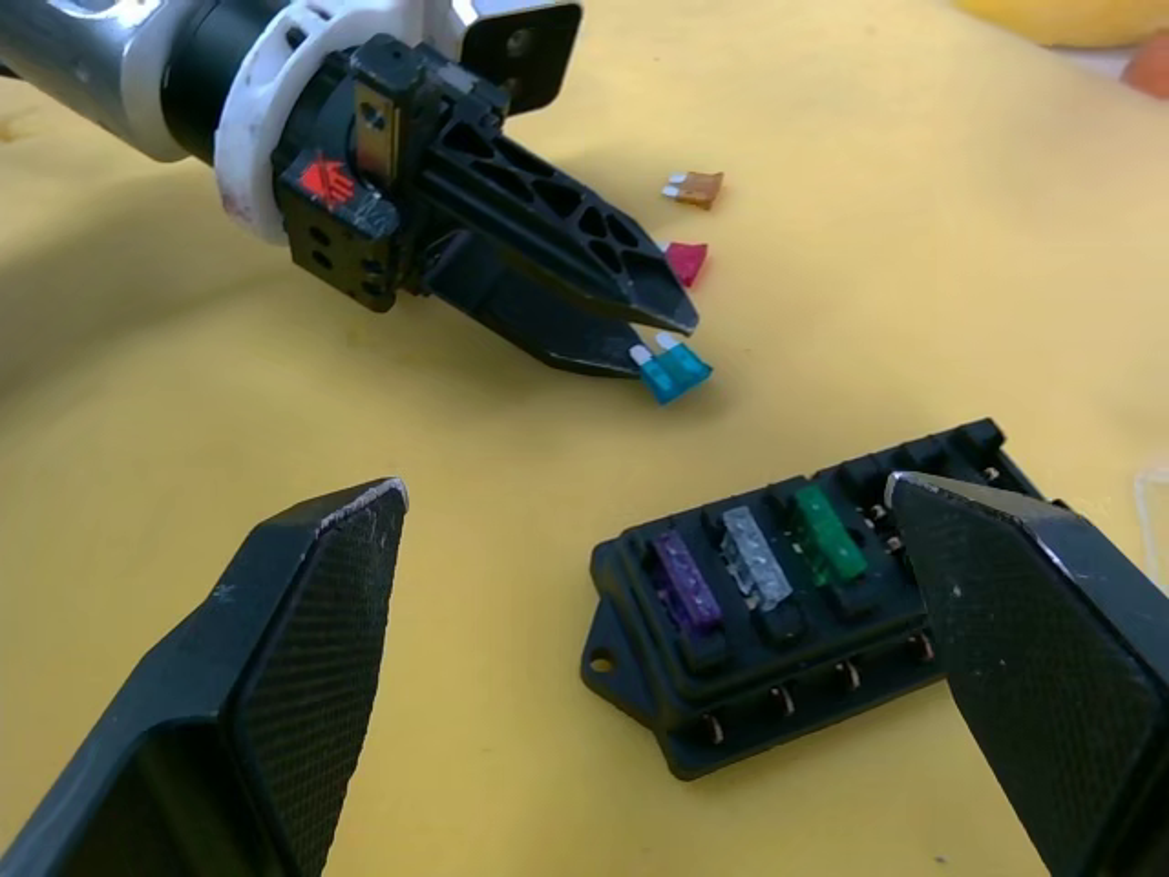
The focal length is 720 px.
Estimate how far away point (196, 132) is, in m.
0.19
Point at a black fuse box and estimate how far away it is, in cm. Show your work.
Pixel: (815, 596)
Edge pixels: (769, 484), (860, 709)
Apparent size = sqrt((860 - 769)**2 + (709 - 484)**2) = 243 px
Physical size ~ 5.1 cm
Depth = focal length * physical size / apparent size = 720 * 5.1 / 243 = 15.1 cm
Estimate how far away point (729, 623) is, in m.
0.14
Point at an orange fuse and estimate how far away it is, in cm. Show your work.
Pixel: (698, 185)
Edge pixels: (663, 190), (720, 190)
Apparent size = 720 - 663 = 57 px
Physical size ~ 2.1 cm
Depth = focal length * physical size / apparent size = 720 * 2.1 / 57 = 26.5 cm
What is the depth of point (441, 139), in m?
0.17
